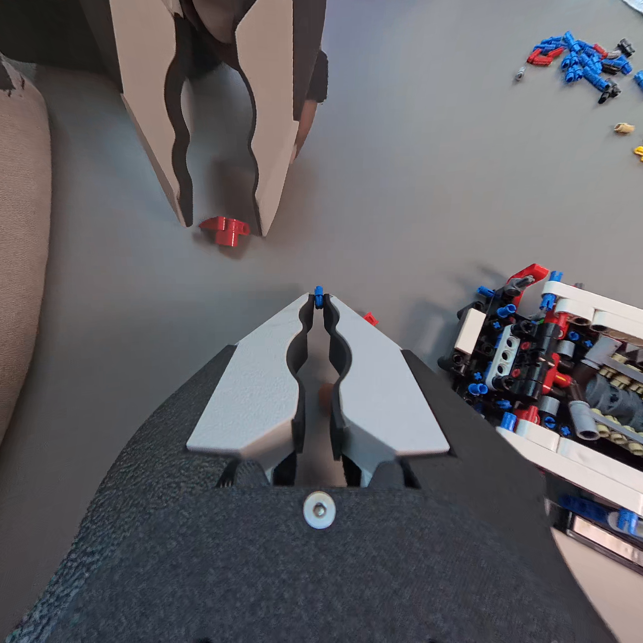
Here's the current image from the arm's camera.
Is the half-built lego car @ <556, 375> at less than 300mm from the camera?
=> yes
For this image, determine the depth of the point at <530, 416>. Use millimetres. Leave out the unit.
=> 124
Could you estimate how far the blue pin @ <318, 295> is from the camera, in millimetres? Leave out the unit.
=> 140
The point at <575, 378> closer than the point at <366, 198>?
=> yes
Estimate the camera's range to the point at <536, 279>. Use millimetres. Leave out the unit.
=> 157
How far is it from the blue pin @ <318, 295> over to the half-built lego car @ <556, 375>, in millimetres? Leave out the unit.
=> 126
Estimate the distance between the camera and the point at <41, 565>. Use millimetres. Leave out the unit.
=> 126
Please verify whether the lens is less than 400mm from the point at <353, 153>.
=> yes
